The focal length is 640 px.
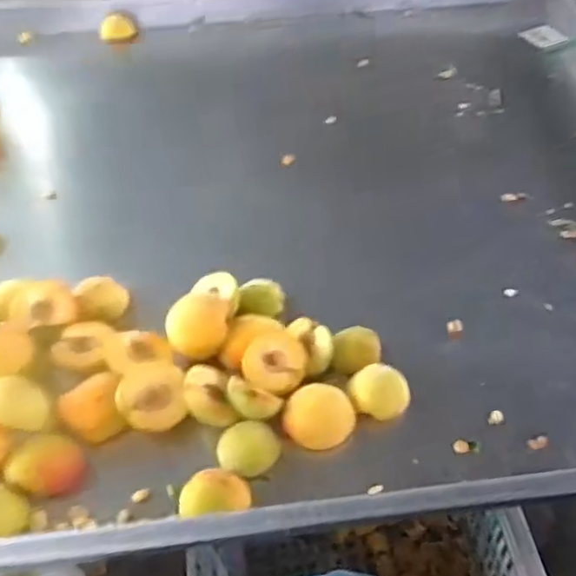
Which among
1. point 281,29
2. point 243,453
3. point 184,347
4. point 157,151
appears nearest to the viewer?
point 243,453

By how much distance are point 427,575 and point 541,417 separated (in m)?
0.358

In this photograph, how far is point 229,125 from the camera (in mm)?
1374

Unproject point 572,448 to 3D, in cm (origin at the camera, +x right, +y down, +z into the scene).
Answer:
(25.7, 14.4, 53.3)

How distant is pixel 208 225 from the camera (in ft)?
4.780

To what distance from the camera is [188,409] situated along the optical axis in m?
0.587

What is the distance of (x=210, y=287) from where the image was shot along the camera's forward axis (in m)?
0.686

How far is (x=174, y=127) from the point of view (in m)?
1.393

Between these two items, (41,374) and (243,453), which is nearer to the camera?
(243,453)

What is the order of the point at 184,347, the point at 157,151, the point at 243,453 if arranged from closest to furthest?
the point at 243,453, the point at 184,347, the point at 157,151

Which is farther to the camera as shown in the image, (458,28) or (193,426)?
(458,28)

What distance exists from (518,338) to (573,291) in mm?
109

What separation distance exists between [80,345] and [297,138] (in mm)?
841

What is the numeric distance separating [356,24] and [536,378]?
0.876 m

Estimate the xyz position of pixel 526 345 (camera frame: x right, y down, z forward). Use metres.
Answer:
(0.244, 0.058, 0.627)

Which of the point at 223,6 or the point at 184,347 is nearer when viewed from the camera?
the point at 184,347

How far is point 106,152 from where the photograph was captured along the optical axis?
1.446m

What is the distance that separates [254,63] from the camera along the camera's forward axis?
1324 mm

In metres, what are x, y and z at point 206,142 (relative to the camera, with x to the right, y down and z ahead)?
(-0.155, -0.282, 1.395)

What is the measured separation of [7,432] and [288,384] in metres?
0.242

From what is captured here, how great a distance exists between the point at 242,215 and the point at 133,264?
0.918 ft

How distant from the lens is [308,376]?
0.613 m

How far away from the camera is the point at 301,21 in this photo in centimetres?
127.9
